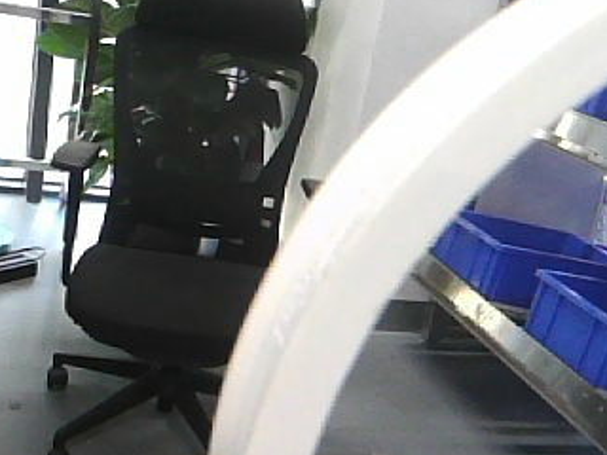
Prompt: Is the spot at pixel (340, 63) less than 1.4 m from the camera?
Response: No.

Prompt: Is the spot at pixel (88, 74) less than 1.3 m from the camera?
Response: No.

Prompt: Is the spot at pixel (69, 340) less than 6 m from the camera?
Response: Yes.

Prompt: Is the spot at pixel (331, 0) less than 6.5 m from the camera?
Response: Yes.

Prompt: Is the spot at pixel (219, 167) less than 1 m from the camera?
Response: No.

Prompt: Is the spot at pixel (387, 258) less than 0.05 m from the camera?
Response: No.

